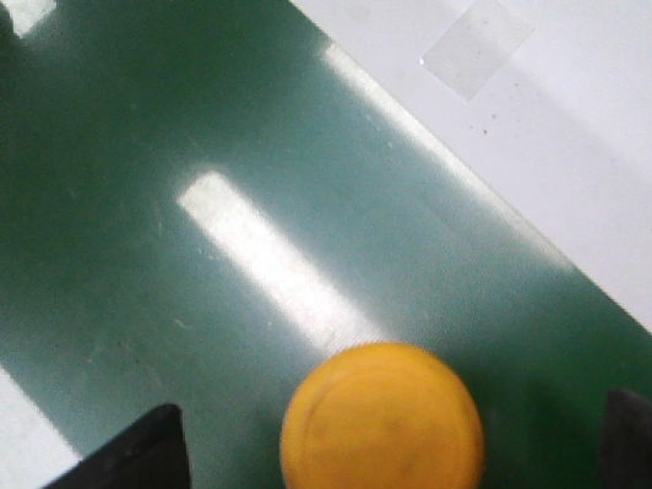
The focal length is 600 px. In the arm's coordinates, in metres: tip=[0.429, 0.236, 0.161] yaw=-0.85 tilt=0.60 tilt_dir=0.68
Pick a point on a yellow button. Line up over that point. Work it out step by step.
Yellow button: at (382, 446)
Spot straight below the gripper: (402, 444)
Offset right in the picture ≈ -0.004 m
Offset up in the picture ≈ 0.000 m
Picture right, in the arm's axes = (cos(yaw), sin(yaw)) = (cos(-0.85), sin(-0.85)) = (0.660, -0.751)
Picture up, in the arm's axes = (-sin(yaw), cos(yaw)) = (0.751, 0.660)
Move = offset right · picture right + offset up · picture up = -0.004 · (0.660, -0.751) + 0.000 · (0.751, 0.660) = (-0.003, 0.003) m
Goal = tip + move = (0.429, 0.236) + (-0.003, 0.003) = (0.426, 0.239) m
Length of the move = √((-0.003)² + 0.003²) = 0.004 m
Lined up to begin with (within 0.02 m)? 0.004 < 0.02, so yes
